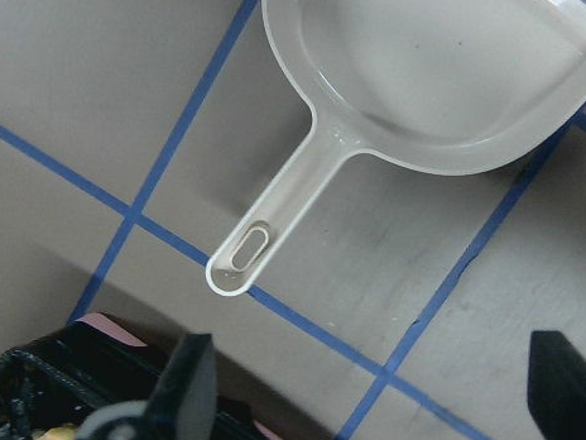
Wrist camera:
Need the left-right offset of the handle at (250,245) wrt the fingertips. Answer in a sentence.
The off-center distance of the handle at (250,245) from the gripper centerline is 6.8 cm to the left.

Given the gripper's current pointing direction, how far ahead of the fingertips is the handle at (250,245)? Answer in a sentence.
In the pointing direction, the distance still to close between the jaws and the handle at (250,245) is 22.1 cm.

